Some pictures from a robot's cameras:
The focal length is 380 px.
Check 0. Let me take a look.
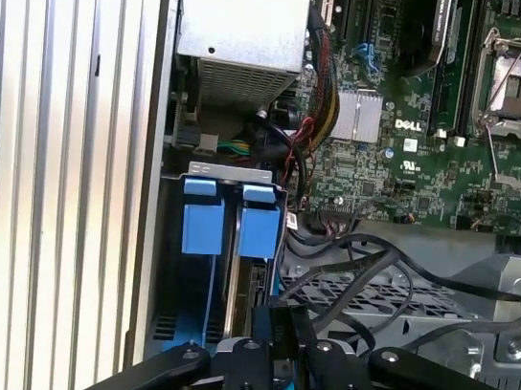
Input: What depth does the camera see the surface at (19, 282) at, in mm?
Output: 324 mm
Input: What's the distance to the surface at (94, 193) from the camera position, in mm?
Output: 331 mm
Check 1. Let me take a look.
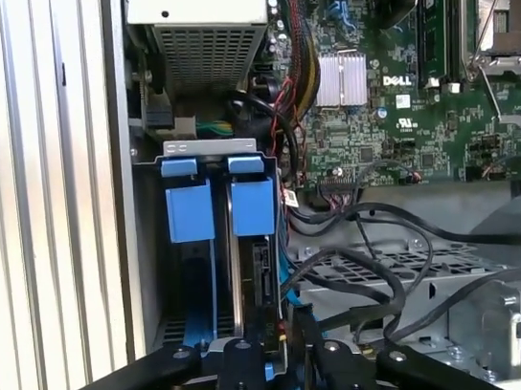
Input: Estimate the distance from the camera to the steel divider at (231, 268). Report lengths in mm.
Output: 192 mm
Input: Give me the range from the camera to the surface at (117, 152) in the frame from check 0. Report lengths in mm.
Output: 333 mm
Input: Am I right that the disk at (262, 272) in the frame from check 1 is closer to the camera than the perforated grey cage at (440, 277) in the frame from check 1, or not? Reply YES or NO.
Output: YES
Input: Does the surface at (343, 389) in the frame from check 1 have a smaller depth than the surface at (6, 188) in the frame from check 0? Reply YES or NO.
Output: YES
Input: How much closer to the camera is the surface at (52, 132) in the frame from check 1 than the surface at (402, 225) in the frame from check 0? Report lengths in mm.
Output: 68 mm
